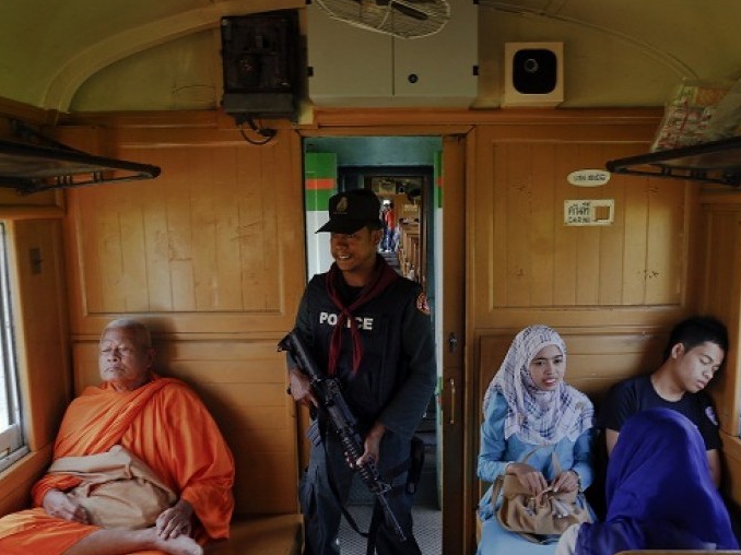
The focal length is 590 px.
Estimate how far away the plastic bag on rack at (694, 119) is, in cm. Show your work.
Endpoints: (650, 149), (728, 83)
Physical span ≈ 41.4 cm
Apparent span = √((728 - 650)² + (149 - 83)²) = 102 px
Depth = focal length × physical span / apparent span = 590 × 41.4 / 102 = 239.5 cm
